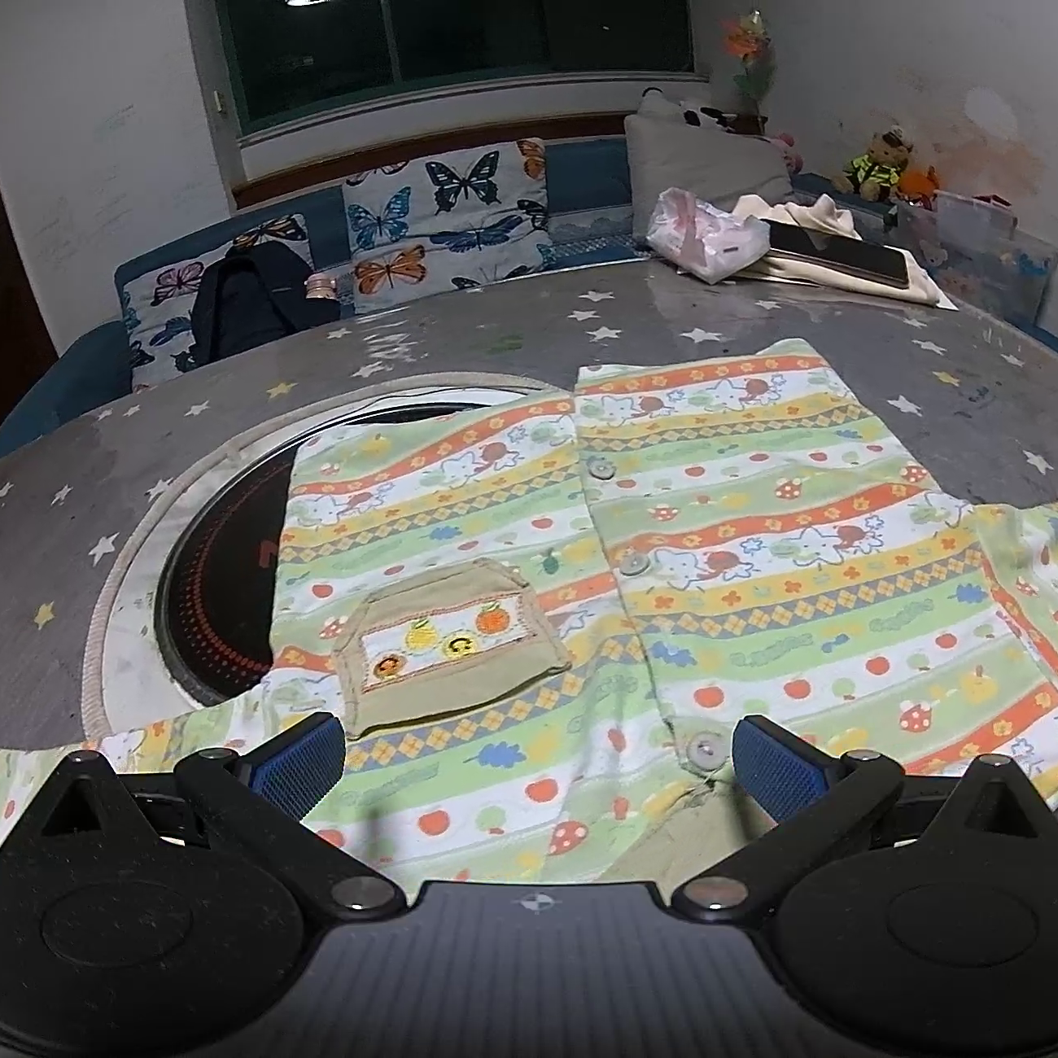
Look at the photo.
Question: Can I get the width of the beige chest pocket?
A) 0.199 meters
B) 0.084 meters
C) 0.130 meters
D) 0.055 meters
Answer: B) 0.084 meters

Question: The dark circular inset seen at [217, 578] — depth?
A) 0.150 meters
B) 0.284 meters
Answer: B) 0.284 meters

